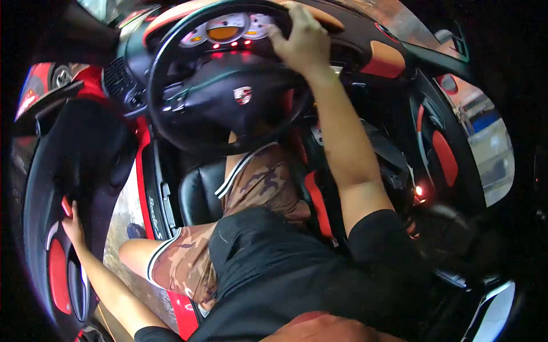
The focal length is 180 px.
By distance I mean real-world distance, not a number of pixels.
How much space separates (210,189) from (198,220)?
116 mm

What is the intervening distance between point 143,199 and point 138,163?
197 mm

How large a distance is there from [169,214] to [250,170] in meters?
0.405

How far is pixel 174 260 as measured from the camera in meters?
0.387

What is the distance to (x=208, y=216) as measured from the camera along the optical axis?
0.565 meters

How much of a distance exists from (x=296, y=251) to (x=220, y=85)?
0.354m

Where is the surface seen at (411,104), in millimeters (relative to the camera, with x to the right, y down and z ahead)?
(798, -423, 781)

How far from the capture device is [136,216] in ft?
3.839

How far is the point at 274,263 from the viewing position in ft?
0.994

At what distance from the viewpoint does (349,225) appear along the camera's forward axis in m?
0.296

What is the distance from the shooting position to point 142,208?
0.618m

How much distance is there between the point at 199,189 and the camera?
0.563 metres

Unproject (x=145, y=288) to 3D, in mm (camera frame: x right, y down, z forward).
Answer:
(-843, 717, 678)

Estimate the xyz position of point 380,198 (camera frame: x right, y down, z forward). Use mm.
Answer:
(176, 42, 271)

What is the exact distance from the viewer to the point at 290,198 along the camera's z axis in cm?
54.9

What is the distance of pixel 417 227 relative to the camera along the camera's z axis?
1.932 ft
